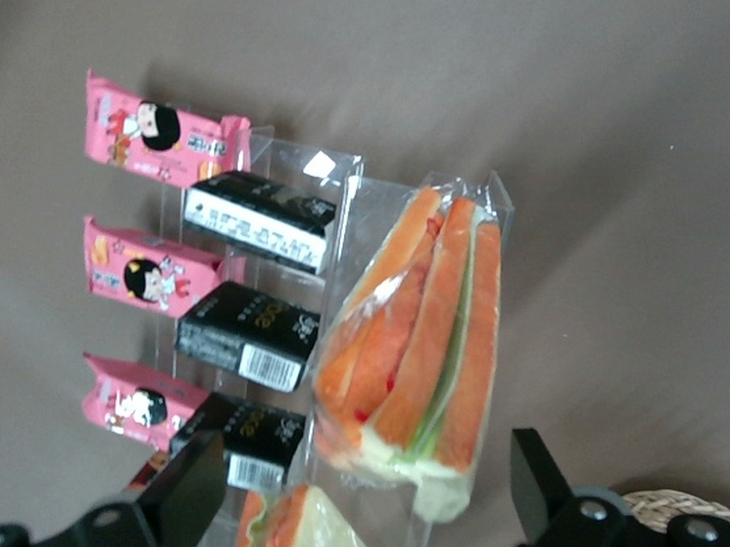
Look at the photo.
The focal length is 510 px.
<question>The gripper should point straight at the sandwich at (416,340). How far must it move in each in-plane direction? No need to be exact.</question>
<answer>You'd go 1 inch to the right and 1 inch up.</answer>
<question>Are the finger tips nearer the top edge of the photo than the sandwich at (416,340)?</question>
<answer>No.</answer>
